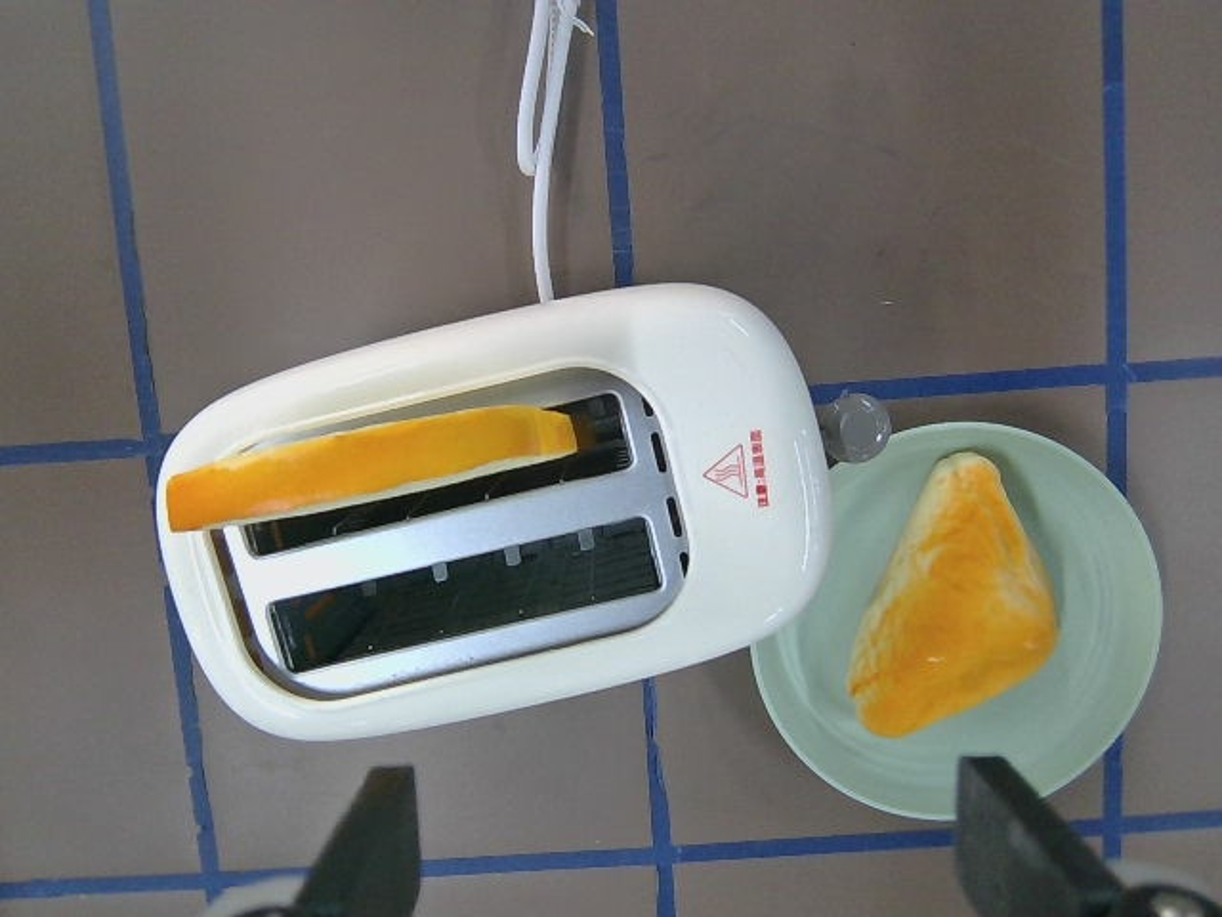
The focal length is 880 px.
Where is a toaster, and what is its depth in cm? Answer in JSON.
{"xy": [631, 558], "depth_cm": 32.9}
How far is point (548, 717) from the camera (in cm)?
46.4
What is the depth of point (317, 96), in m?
0.424
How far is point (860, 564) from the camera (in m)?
0.448
